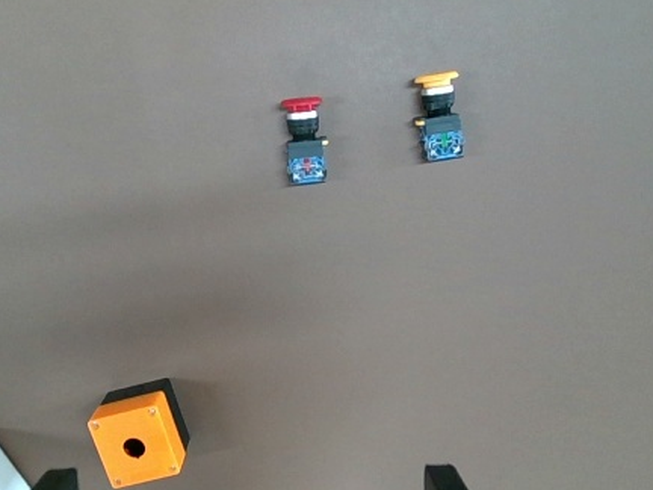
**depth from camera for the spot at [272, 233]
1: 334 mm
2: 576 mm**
2

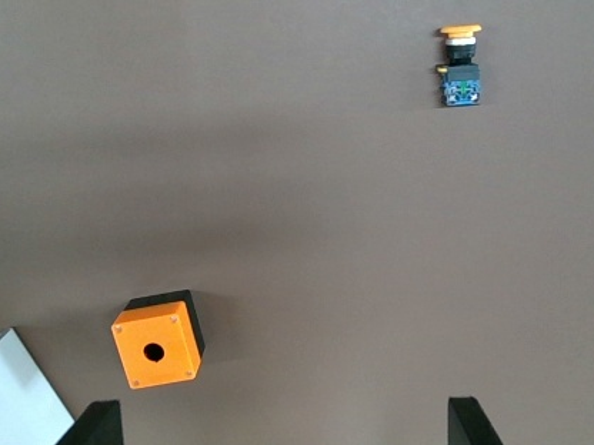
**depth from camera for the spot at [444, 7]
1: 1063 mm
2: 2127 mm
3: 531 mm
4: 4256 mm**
3

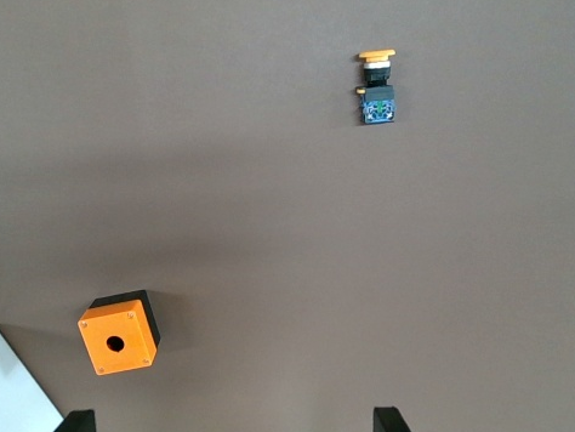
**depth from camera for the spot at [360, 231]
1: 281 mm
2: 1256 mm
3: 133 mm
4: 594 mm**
4

